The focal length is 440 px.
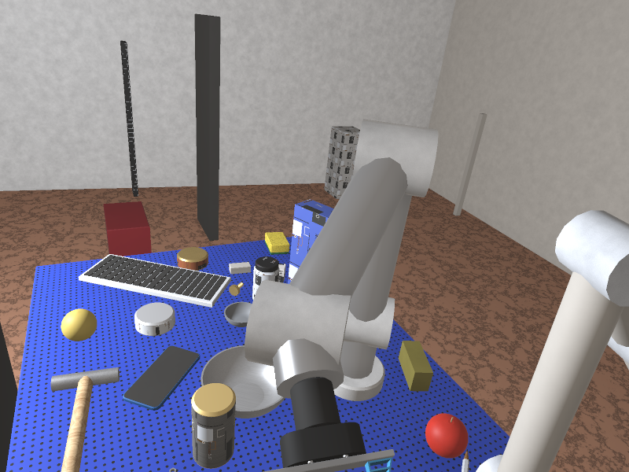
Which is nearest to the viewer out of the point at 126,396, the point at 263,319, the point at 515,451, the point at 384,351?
the point at 263,319

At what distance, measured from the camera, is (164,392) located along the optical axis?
2.645ft

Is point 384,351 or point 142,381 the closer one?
point 142,381

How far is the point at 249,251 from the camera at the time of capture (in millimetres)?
1346

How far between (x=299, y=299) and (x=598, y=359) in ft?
1.04

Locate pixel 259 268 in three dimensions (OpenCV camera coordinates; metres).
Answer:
(-0.134, 0.079, 1.055)

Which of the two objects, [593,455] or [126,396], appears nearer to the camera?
[126,396]

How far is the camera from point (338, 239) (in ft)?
1.74

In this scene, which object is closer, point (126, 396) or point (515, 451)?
point (515, 451)

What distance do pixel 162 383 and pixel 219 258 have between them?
510 mm

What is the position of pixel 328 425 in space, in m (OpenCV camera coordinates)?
(0.013, 0.184, 0.422)

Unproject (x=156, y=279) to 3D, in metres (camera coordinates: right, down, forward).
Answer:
(-0.408, 0.112, 1.122)

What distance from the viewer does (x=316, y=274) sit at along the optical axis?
510 millimetres

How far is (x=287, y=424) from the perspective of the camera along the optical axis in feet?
2.56

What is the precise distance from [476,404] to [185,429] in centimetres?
55.7

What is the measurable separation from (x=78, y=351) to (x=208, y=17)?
2211mm

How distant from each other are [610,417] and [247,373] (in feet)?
6.37

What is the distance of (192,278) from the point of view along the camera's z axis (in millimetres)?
1142

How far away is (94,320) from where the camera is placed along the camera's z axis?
0.91m

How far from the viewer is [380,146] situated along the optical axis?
1.925 ft

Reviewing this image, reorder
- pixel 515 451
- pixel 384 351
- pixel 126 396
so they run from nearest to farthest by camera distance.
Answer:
pixel 515 451 → pixel 126 396 → pixel 384 351

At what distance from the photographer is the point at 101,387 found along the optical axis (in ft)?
2.66

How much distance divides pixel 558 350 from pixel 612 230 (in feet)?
0.45
